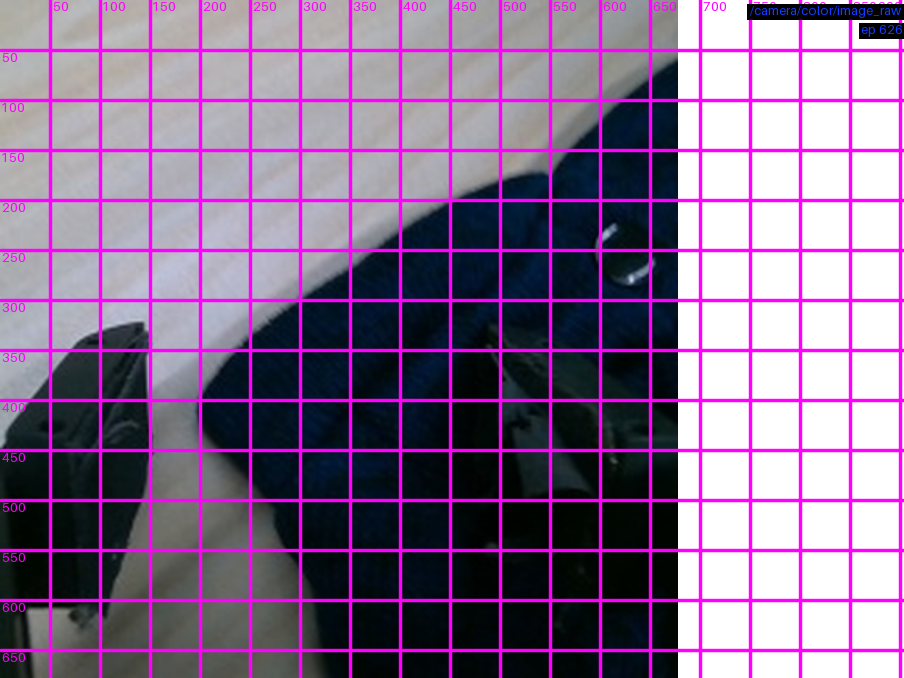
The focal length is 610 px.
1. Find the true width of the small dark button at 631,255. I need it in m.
0.011m.
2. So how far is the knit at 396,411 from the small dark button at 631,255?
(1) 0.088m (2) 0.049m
(2)
